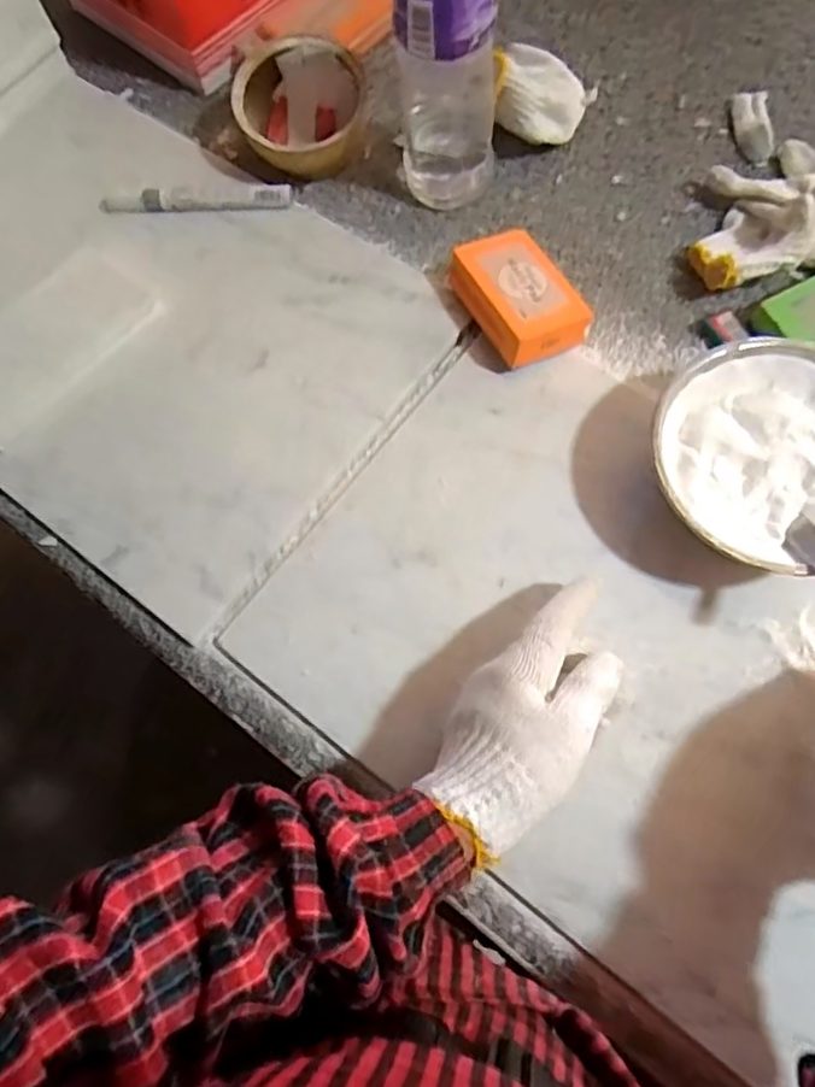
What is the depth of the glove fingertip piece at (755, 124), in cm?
56.9
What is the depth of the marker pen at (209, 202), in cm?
56.5
